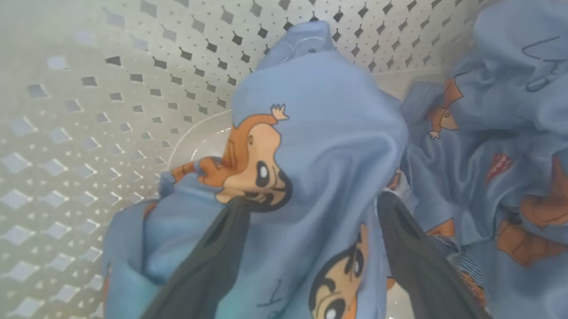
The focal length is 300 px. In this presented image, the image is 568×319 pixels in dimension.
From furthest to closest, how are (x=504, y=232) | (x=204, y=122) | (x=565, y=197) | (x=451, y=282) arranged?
(x=204, y=122) > (x=504, y=232) > (x=565, y=197) > (x=451, y=282)

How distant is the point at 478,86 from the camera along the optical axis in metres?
0.141

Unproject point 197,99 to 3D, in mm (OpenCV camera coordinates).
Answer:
(-46, -33, 171)

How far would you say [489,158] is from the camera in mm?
141

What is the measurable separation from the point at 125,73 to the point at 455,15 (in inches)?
6.34

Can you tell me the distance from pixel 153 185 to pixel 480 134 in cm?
17.9

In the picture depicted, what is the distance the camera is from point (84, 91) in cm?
12.9

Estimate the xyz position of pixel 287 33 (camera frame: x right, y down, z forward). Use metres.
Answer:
(0.002, -0.061, 0.148)

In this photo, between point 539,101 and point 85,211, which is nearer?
point 539,101

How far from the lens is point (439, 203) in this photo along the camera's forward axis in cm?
16.6

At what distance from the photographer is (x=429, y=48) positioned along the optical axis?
6.68 inches

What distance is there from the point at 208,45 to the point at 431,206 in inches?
5.87

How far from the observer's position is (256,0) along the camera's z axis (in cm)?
12.7

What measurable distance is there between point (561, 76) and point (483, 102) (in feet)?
0.111

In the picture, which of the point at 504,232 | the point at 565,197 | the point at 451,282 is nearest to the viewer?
the point at 451,282

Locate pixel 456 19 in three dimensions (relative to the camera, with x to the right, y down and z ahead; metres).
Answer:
(0.091, -0.074, 0.148)

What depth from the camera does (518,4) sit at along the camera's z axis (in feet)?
0.423

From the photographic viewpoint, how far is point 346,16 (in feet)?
0.478

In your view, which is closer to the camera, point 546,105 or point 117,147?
point 546,105

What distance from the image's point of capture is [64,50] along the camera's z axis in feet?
0.377

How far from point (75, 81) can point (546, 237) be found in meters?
0.207

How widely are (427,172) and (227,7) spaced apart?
0.139 metres
